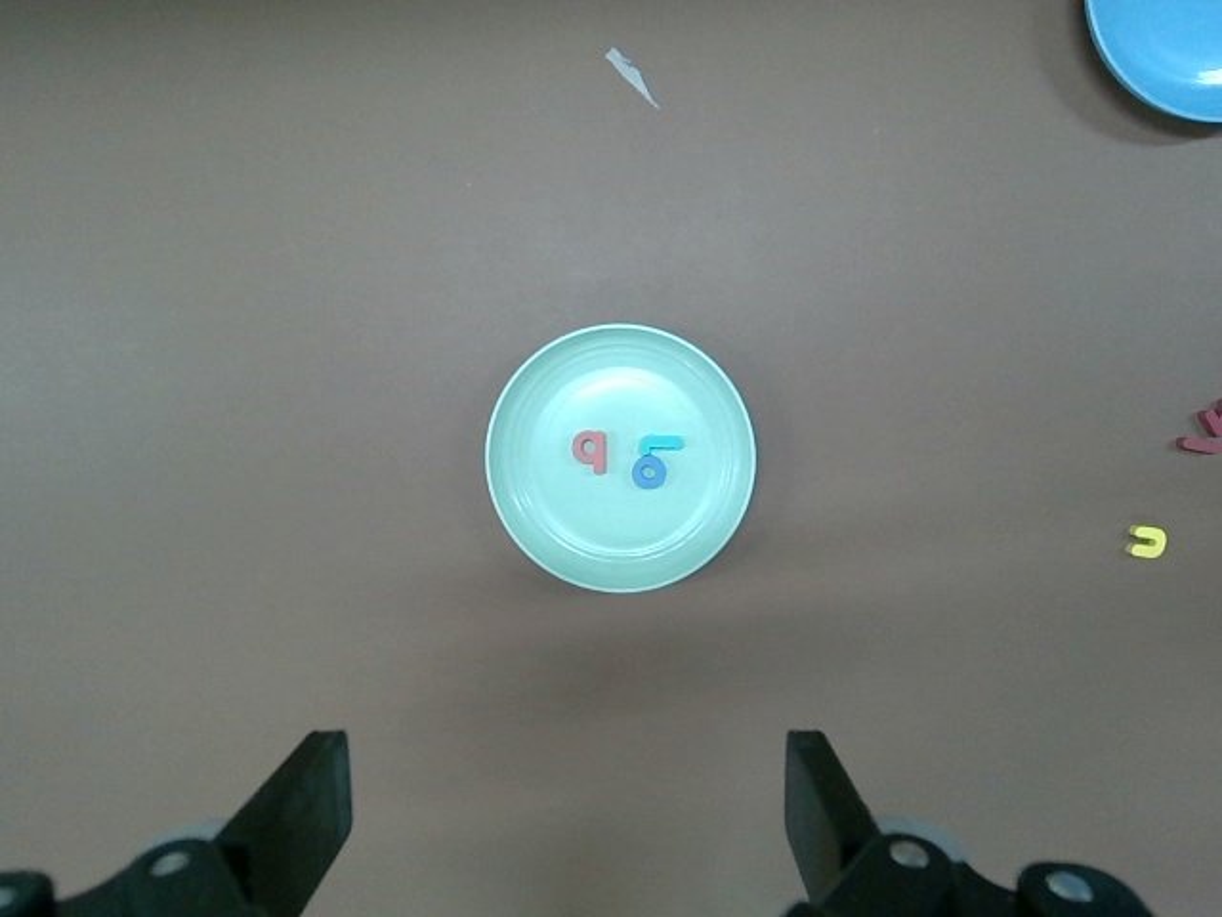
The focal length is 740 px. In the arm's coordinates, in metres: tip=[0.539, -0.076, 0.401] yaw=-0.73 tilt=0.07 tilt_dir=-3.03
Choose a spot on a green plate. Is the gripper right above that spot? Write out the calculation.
Green plate: at (621, 444)
Spot straight below the gripper: (628, 475)
Offset right in the image ≈ -0.004 m
Offset up in the image ≈ 0.023 m
Image right, in the arm's axes = (cos(yaw), sin(yaw)) = (cos(-0.73), sin(-0.73)) = (0.745, -0.667)
Image up, in the arm's axes = (-sin(yaw), cos(yaw)) = (0.667, 0.745)
Move = offset right × image right + offset up × image up = -0.004 × (0.745, -0.667) + 0.023 × (0.667, 0.745) = (0.012, 0.020) m
Goal = tip + move = (0.539, -0.076) + (0.012, 0.020) = (0.551, -0.056) m
Distance to move = √(0.012² + 0.020²) = 0.023 m
Lined up (within 0.02 m)? 0.023 ≥ 0.02, so no
